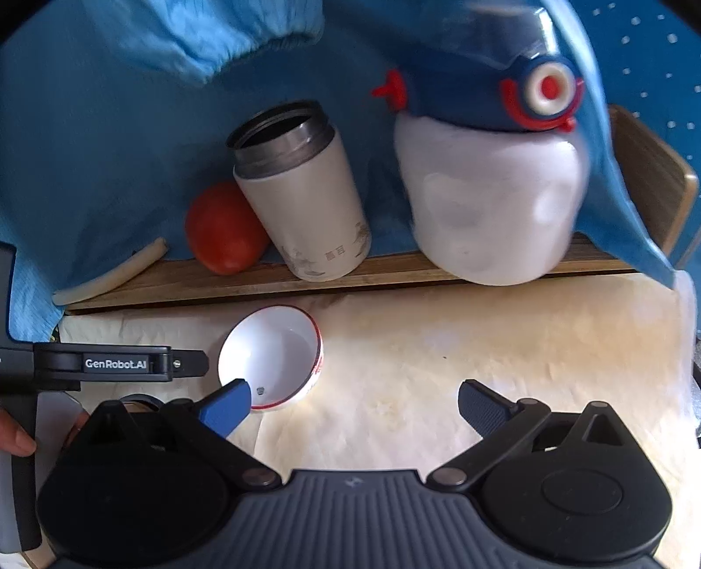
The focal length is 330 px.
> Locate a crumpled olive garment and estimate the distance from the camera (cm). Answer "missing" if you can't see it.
missing
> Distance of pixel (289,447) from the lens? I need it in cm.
21.1
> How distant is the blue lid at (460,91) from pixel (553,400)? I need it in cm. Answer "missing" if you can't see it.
18.6
